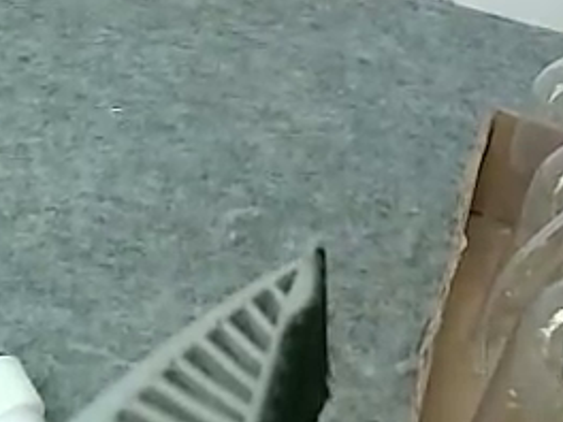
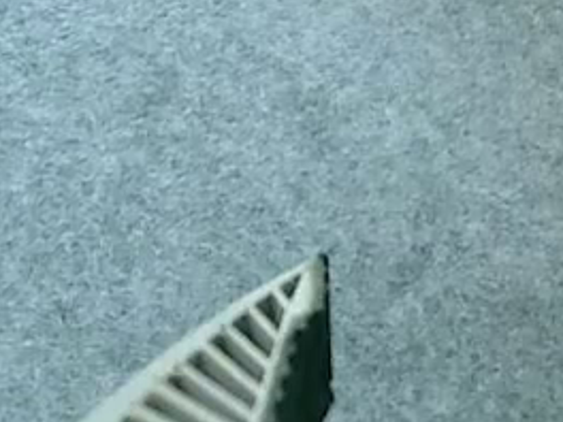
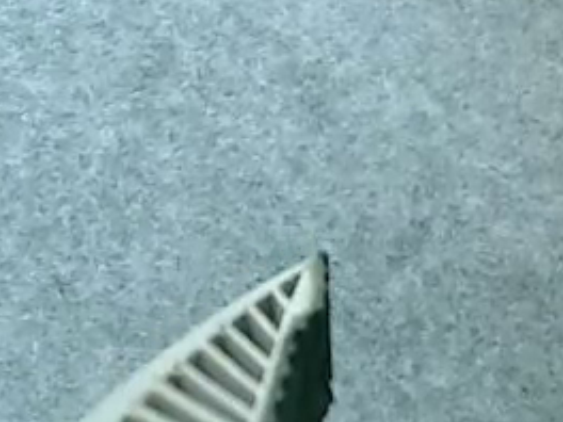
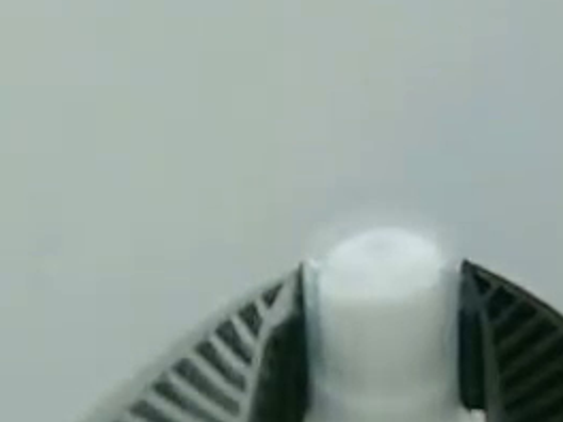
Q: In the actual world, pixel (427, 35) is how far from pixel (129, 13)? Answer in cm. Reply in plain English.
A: distance from pixel (427, 35) to pixel (129, 13) is roughly 16.8 cm
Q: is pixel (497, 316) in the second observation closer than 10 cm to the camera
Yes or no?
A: No.
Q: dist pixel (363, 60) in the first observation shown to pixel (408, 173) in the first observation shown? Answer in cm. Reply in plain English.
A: As the crow flies, pixel (363, 60) in the first observation shown to pixel (408, 173) in the first observation shown is 7.7 cm.
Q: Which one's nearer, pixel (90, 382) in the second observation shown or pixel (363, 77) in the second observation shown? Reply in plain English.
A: Out of pixel (90, 382) in the second observation shown and pixel (363, 77) in the second observation shown, closest to the camera is pixel (90, 382) in the second observation shown.
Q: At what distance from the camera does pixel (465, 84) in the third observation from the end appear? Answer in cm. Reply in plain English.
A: Pixel (465, 84) in the third observation from the end lies at roughly 39.0 cm from the camera.
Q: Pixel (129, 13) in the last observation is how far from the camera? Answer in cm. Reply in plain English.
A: The distance from the camera to pixel (129, 13) in the last observation is 51.3 cm.
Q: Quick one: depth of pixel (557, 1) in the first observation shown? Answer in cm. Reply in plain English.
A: Pixel (557, 1) in the first observation shown is at a depth of 48.2 cm.
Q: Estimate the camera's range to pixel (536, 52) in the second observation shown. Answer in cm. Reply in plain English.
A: Pixel (536, 52) in the second observation shown has a depth from the camera of 39.7 cm.
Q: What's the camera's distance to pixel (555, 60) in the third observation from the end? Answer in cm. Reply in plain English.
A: In camera coordinates, pixel (555, 60) in the third observation from the end has a depth of 39.3 cm.
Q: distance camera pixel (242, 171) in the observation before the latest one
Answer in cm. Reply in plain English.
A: Pixel (242, 171) in the observation before the latest one appears at a camera distance of 36.8 cm.
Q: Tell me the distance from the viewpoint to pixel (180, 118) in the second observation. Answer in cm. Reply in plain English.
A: Pixel (180, 118) in the second observation lies at roughly 39.4 cm from the camera.
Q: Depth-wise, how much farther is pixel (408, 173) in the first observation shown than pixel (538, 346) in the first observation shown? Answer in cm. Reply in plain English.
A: The extra depth of pixel (408, 173) in the first observation shown over pixel (538, 346) in the first observation shown is 15.2 cm.
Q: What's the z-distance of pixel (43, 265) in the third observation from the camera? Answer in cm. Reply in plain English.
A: The z-distance from the camera to pixel (43, 265) in the third observation is 35.5 cm.
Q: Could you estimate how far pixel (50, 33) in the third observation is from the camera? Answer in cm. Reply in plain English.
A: The scene depth at pixel (50, 33) in the third observation is 41.3 cm.
